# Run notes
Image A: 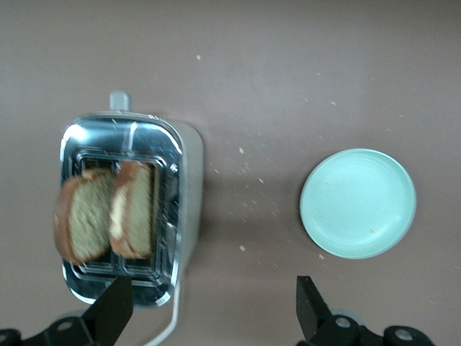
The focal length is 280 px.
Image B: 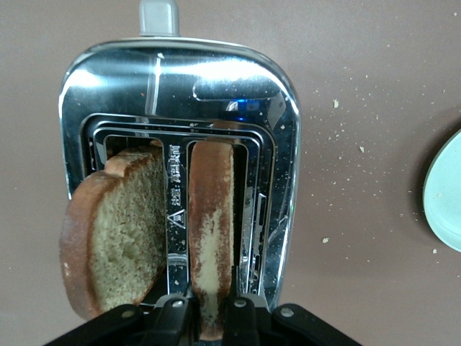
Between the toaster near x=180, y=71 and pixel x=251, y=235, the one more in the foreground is the toaster near x=180, y=71.
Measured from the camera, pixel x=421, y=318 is 42.2 cm away.
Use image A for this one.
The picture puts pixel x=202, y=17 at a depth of 47.0 cm.
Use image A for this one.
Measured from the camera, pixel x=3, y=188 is 52.6 cm away.
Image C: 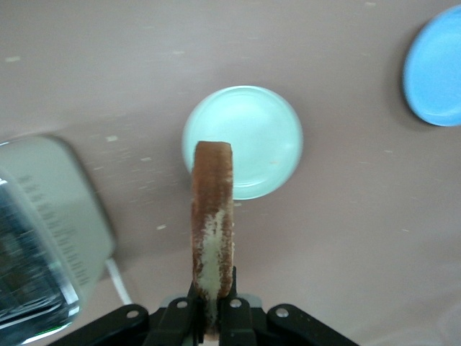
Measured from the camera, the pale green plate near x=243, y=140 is 49.5 cm away.
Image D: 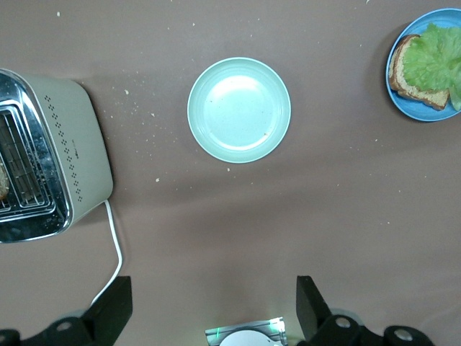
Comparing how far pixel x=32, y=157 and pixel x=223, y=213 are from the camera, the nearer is pixel x=32, y=157.
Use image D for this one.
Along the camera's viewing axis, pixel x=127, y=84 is 53.9 cm out.
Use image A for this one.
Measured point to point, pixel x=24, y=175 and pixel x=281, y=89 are 50.1 cm apart.
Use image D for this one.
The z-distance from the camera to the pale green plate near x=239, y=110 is 55.0 cm.
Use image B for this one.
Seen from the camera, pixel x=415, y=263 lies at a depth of 39.1 cm.
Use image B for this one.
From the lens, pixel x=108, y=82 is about 15.4 cm away.
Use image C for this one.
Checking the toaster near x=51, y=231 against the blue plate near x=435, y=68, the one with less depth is the toaster.
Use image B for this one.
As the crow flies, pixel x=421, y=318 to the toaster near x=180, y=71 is 49.9 cm.
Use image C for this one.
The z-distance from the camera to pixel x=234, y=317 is 10.7 cm.
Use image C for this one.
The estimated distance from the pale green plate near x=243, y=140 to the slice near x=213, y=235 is 38.7 cm.
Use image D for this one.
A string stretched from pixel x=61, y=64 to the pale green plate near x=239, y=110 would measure 35.4 cm.
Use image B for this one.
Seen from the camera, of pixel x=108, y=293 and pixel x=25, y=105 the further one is pixel x=25, y=105.
